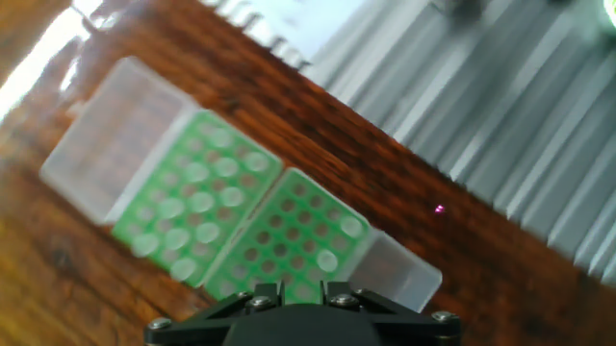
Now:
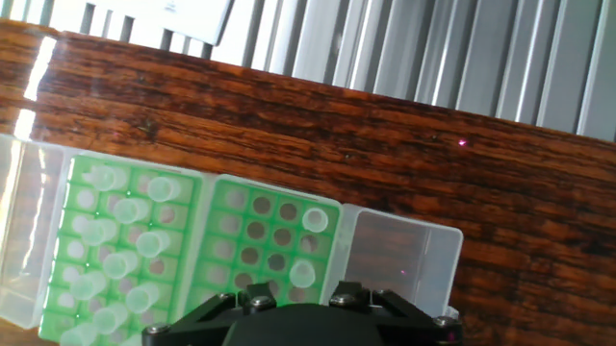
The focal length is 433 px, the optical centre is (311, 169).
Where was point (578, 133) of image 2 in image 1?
[549, 243]
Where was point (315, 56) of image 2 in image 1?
[378, 103]
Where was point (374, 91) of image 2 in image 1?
[413, 151]
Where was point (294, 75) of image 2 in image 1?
[357, 111]
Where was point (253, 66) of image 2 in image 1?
[329, 92]
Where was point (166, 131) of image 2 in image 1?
[242, 111]
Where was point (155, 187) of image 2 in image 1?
[249, 158]
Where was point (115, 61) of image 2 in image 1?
[229, 41]
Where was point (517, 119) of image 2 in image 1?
[507, 214]
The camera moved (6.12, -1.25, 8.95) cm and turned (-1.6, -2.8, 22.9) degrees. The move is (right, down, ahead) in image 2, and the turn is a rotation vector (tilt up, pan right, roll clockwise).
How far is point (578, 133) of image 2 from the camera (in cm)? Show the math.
In image 1: (549, 243)
Lens distortion: small
Without the rotation = (549, 243) rotated by (1.6, 2.8, -22.9) degrees = (585, 128)
Shift in x = 585 - 578 = 7 px, too small to triangulate
Depth ≈ 40.9 cm
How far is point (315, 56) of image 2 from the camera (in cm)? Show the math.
In image 1: (378, 103)
Lens distortion: small
Without the rotation = (378, 103) rotated by (1.6, 2.8, -22.9) degrees = (366, 65)
Shift in x = 366 - 315 = 51 px
Pixels from centre = 366 - 311 = 55 px
Depth = (focal length × move right - pixels from centre × move ahead) / shift = (433 × 6.12 - 55 × 8.95) / 51 = (2649.96 - 492.25) / 51 = 2157.71 / 51 = 42.3 cm
